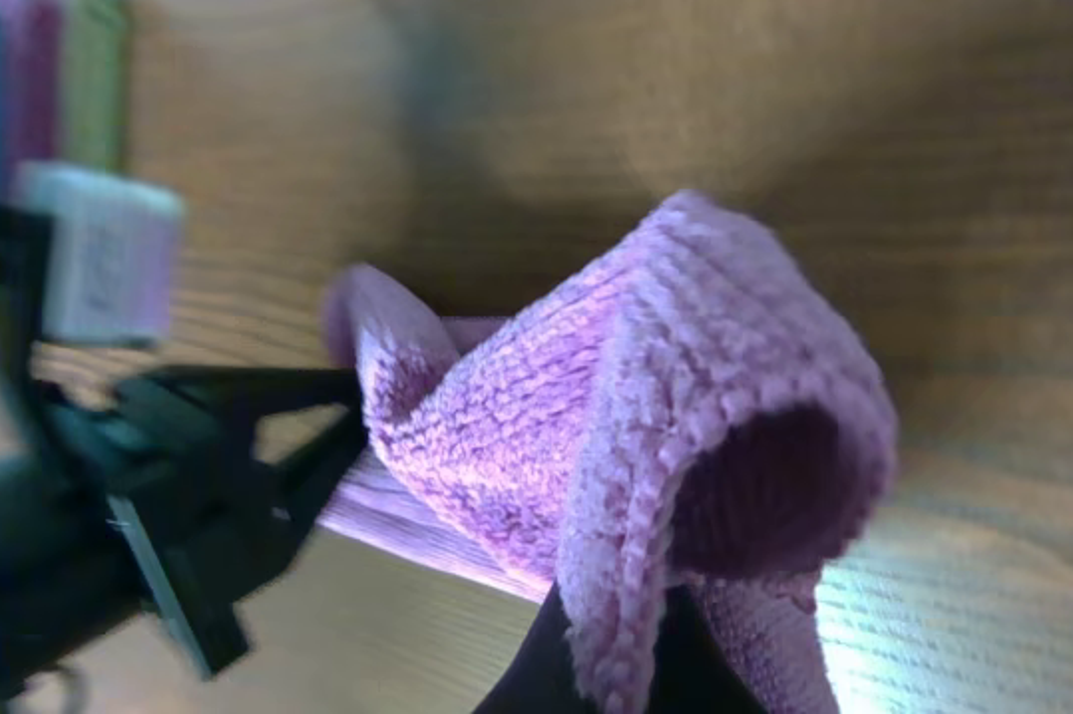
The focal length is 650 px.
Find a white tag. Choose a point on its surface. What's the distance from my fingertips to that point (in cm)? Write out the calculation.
Where the fingertips would meet: pixel (607, 589), depth ≈ 9.5 cm
White tag: pixel (118, 215), depth ≈ 15.5 cm
Forward = object depth - fingertip depth = 15.5 - 9.5 = 6.0 cm
Right of the fingertips ≈ -11.9 cm
Down from the fingertips ≈ -6.8 cm
Straight-line distance = sqrt(forward^2 + right^2 + down^2) = sqrt(6.0^2 + (-11.9)^2 + (-6.8)^2) = 15.0 cm
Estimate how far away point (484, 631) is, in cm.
24.2
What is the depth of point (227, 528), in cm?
17.7
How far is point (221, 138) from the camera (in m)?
0.32
